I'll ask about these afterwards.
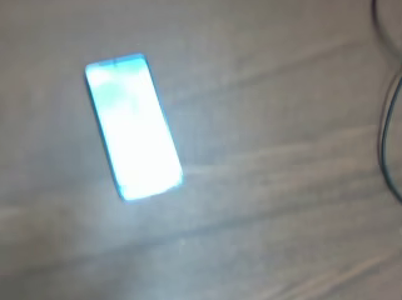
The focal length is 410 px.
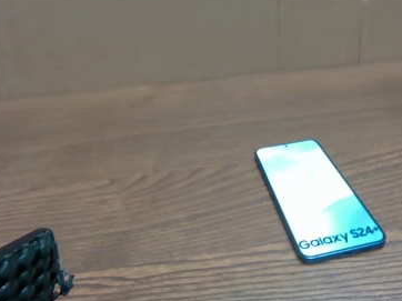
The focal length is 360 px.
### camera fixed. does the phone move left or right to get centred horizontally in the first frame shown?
Right

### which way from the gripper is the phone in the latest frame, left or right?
Right

